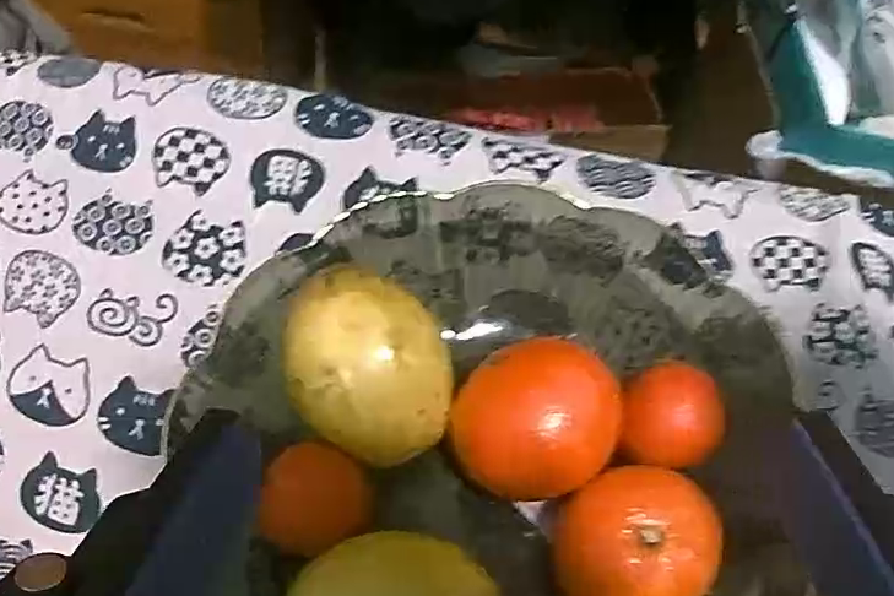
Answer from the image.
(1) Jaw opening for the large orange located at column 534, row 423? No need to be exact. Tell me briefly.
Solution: Probably around 61 mm.
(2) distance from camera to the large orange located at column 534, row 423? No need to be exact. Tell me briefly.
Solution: 254 mm.
